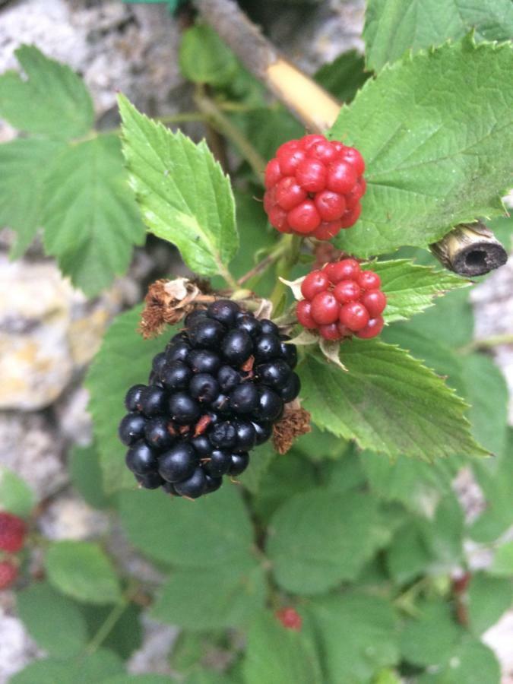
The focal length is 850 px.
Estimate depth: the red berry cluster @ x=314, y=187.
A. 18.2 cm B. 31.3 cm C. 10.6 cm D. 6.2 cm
C
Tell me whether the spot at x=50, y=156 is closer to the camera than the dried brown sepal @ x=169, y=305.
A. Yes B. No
B
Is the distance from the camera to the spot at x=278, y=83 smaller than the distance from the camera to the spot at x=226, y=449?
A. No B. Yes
A
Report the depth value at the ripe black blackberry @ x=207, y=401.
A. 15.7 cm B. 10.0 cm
B
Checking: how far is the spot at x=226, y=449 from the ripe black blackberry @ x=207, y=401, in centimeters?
0.6 cm
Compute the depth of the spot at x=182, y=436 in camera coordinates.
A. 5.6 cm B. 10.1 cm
B
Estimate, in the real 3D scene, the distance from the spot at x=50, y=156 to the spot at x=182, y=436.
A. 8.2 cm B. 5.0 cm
A
